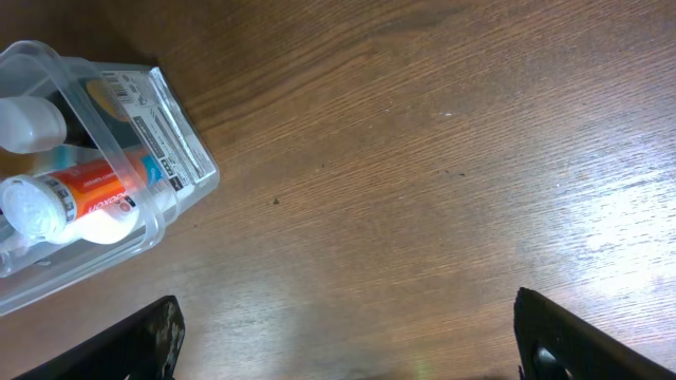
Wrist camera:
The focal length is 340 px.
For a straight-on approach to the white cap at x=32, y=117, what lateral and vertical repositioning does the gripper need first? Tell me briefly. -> The move is 16.3 cm to the left and 3.0 cm up.
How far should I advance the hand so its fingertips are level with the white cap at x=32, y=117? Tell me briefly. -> Approx. 10.8 cm.
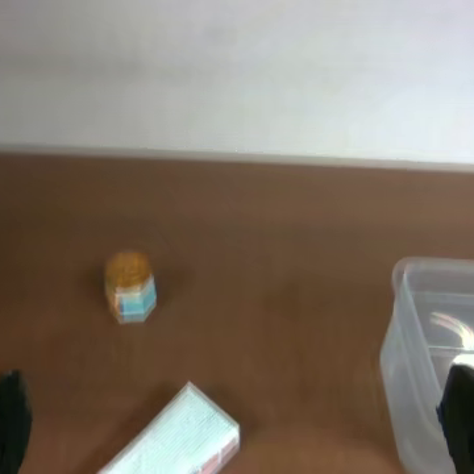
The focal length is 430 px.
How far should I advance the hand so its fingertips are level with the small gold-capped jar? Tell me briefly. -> Approx. 24.7 cm.
